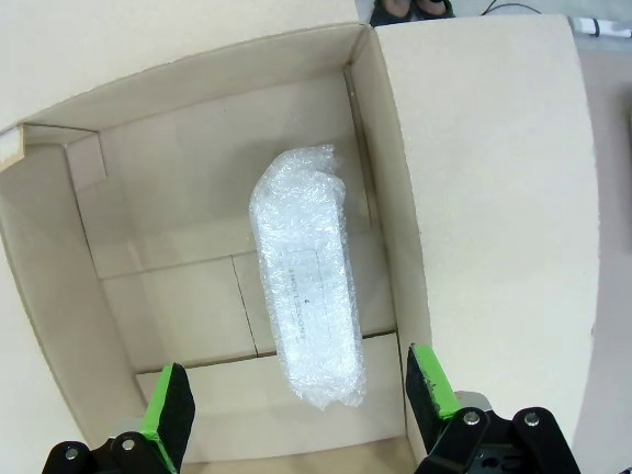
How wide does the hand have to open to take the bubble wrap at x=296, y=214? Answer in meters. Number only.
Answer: 0.055
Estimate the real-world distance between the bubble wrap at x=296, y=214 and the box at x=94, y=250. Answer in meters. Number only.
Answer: 0.203
